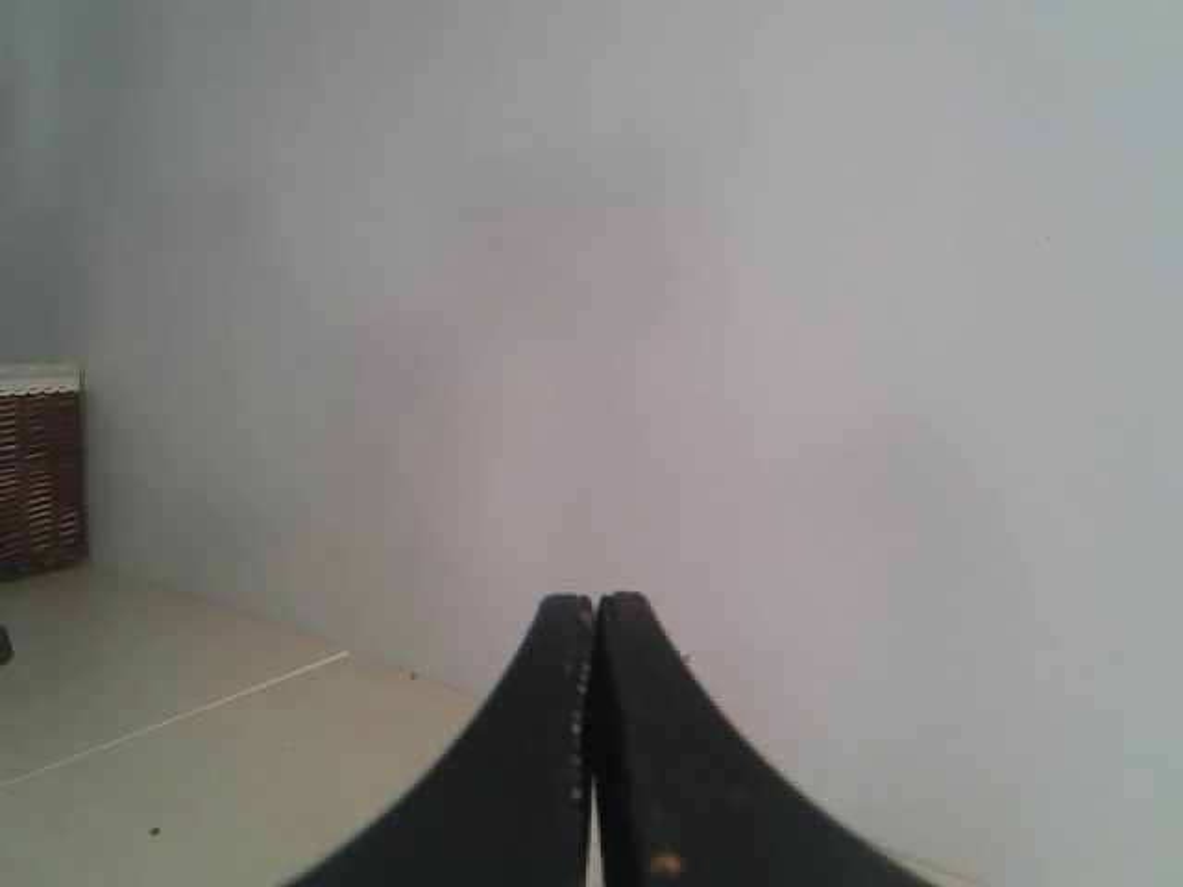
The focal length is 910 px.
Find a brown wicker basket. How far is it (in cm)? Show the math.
Location: (39, 462)
Opposite edges: (44, 363), (44, 571)
Span in pixels = 571 - 363 = 208 px
Physical span ≈ 31.9 cm
Depth = focal length * physical span / span in pixels = 910 * 31.9 / 208 = 139.6 cm
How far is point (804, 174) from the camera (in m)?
0.749
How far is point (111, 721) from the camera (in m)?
0.959
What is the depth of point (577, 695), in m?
0.091
